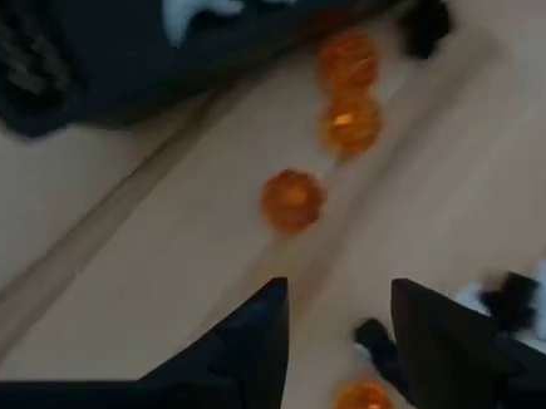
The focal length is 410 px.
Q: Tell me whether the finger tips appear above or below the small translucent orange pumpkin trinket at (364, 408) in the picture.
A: Above.
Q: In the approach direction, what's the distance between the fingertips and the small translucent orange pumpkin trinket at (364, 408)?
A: 2.2 cm.
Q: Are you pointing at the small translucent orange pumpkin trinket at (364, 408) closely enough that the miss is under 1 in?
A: No.
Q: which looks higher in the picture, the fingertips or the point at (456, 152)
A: The point at (456, 152).
